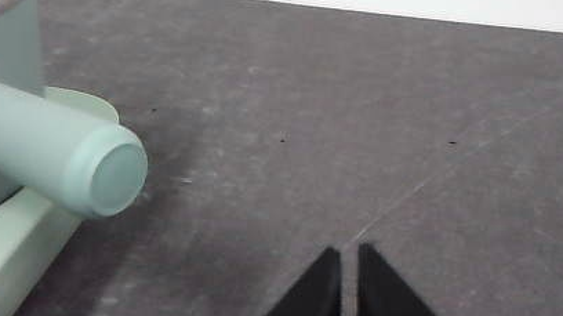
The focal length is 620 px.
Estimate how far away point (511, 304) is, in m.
0.324
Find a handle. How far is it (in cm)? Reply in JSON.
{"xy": [82, 160], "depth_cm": 19.1}
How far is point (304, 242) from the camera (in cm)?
35.1
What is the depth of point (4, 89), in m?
0.224
